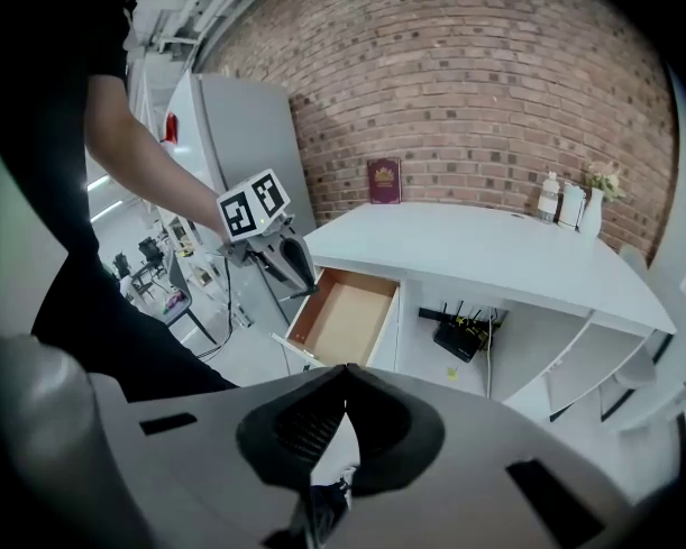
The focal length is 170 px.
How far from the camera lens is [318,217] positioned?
1.105 m

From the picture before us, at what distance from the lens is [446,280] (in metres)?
0.289

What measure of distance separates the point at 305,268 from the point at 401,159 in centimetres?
73.4

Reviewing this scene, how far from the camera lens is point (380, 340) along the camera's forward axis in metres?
0.410

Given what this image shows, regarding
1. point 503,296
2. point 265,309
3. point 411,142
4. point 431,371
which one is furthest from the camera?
point 265,309

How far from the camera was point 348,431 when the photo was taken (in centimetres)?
61.3

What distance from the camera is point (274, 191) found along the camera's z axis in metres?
0.225

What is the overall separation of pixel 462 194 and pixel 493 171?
0.175m

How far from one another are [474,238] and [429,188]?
44.5cm

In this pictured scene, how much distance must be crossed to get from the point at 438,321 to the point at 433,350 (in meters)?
0.224

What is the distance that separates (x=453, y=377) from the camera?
0.702 metres

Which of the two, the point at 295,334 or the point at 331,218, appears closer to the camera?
the point at 295,334

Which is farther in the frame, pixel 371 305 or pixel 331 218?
pixel 331 218

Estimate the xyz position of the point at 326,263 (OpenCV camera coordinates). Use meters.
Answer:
(-0.049, -0.033, 0.490)

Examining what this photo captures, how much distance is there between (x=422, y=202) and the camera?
74.6 centimetres

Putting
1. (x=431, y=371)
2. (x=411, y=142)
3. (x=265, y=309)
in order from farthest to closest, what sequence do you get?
(x=265, y=309), (x=431, y=371), (x=411, y=142)

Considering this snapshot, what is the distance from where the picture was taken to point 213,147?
47.4 cm

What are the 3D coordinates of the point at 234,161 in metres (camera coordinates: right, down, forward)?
(-0.448, -0.467, 0.561)

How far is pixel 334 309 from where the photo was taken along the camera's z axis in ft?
2.038

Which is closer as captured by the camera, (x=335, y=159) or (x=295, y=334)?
(x=295, y=334)

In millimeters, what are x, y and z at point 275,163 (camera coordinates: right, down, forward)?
(-336, -552, 733)

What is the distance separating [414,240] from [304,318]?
42.7 cm

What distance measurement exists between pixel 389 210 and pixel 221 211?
0.639m
